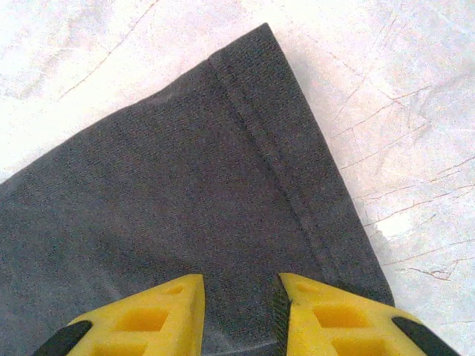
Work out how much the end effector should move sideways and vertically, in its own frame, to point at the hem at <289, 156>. Move 1.9 centimeters right and 3.3 centimeters up.
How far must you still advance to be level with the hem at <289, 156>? 3.3 centimeters in the pointing direction.
